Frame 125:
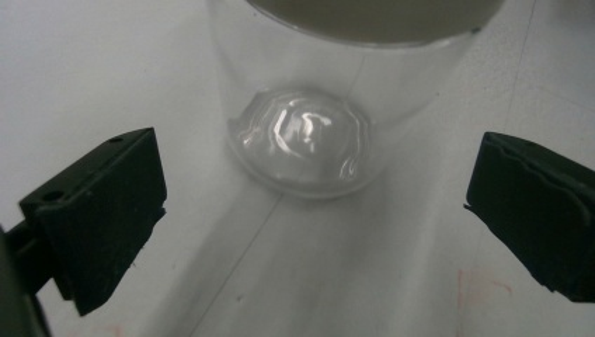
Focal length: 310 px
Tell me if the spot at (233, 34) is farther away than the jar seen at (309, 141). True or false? true
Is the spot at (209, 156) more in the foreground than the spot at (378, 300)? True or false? false
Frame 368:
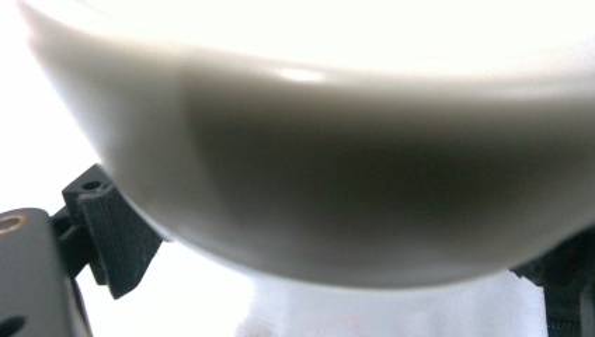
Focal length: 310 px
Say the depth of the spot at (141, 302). Close to 158 millimeters.
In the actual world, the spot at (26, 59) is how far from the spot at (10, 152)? Close to 101 millimeters.
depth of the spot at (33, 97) It's roughly 230 millimeters from the lens.
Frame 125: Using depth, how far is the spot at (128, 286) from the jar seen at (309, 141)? They're about 104 millimeters apart.
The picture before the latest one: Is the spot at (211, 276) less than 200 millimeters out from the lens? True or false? true
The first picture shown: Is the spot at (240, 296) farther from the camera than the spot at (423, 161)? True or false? false
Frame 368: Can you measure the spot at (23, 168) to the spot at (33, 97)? ~69 millimeters
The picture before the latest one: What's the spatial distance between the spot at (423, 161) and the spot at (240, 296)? approx 113 millimeters
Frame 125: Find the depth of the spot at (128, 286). The spot at (128, 286) sits about 117 millimeters away.
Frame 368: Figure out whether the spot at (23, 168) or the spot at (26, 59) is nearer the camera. The closer one is the spot at (23, 168).
